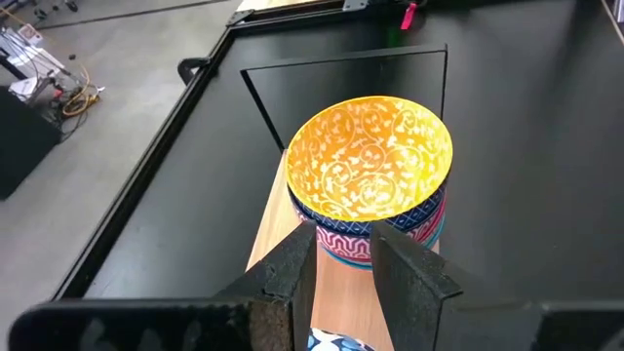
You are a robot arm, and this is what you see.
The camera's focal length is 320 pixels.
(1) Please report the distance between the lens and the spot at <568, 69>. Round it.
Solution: 45 cm.
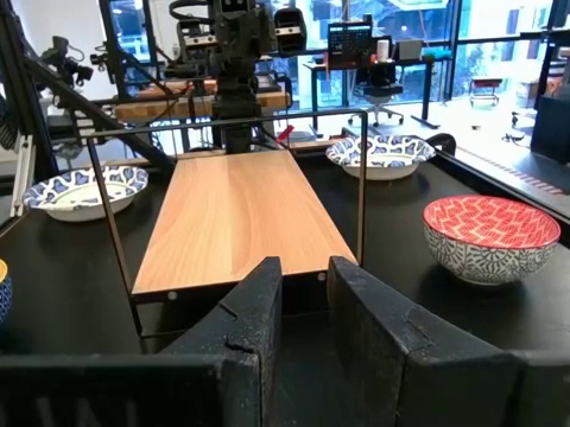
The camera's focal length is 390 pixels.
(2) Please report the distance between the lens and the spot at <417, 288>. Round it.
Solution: 39 cm.
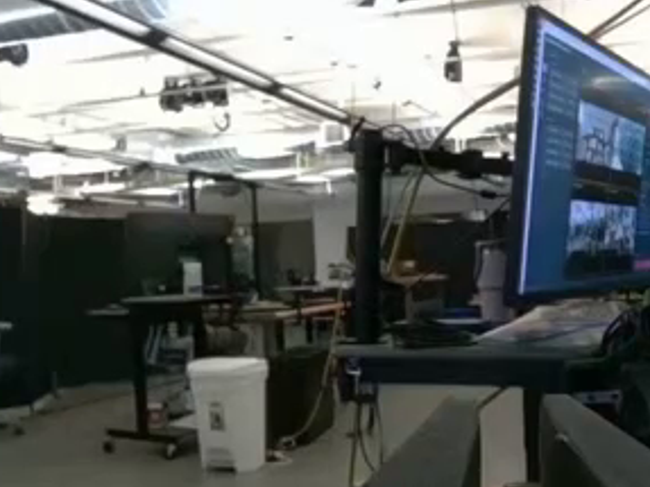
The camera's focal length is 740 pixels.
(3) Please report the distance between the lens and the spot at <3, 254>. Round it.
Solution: 569 cm.
